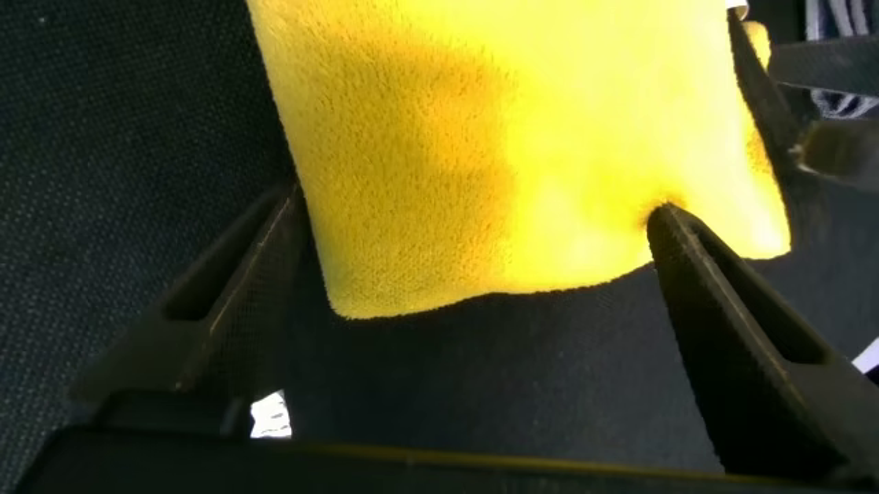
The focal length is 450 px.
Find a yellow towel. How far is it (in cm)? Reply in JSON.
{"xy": [522, 137], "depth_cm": 10.6}
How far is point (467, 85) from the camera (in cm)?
10.0
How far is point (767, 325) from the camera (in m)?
0.080
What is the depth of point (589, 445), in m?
0.215
